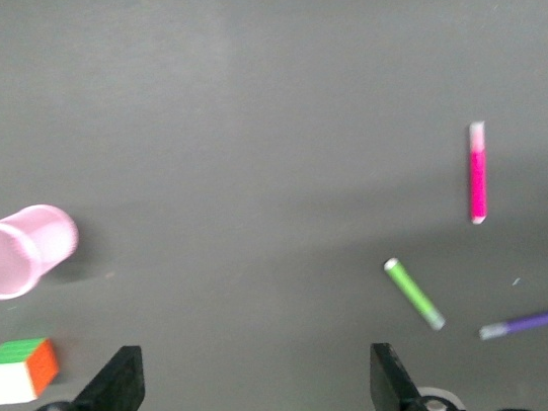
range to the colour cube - 20.0 inches
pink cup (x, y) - 14,250
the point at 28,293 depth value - 21.5 inches
